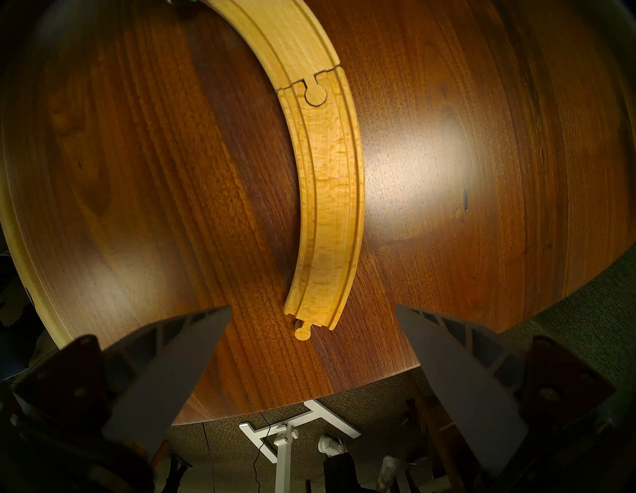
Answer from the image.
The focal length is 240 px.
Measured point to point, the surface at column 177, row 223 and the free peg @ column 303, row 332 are 4.7 inches apart.
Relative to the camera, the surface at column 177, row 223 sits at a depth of 6.3 inches.
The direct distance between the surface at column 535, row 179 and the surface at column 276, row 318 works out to 9.0 inches.
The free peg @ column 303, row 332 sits 6.9 inches from the camera.
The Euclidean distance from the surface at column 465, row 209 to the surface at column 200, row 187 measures 7.2 inches.
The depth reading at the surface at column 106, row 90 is 5.2 inches.
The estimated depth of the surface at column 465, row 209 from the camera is 6.4 inches.
